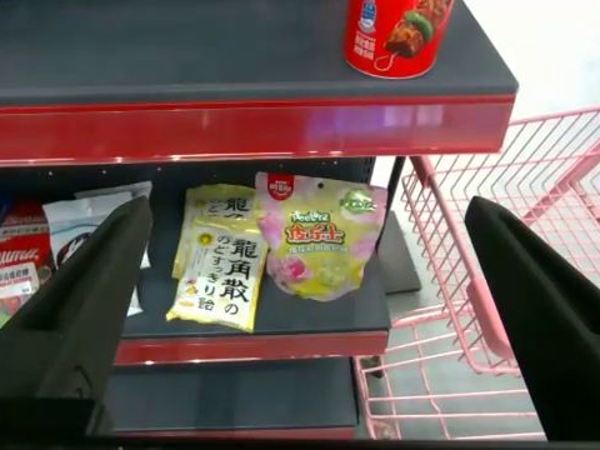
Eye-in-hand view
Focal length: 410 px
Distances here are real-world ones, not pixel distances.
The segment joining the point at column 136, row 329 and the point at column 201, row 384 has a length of 39.5cm.
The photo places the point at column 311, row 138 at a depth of 28.6cm.
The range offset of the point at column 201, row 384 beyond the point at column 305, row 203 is 39.3cm.
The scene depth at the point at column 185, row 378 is 93.3cm.
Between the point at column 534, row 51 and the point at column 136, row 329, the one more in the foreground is the point at column 136, row 329.
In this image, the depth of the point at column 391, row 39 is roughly 26.1cm.
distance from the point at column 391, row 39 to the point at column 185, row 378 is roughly 88.2cm
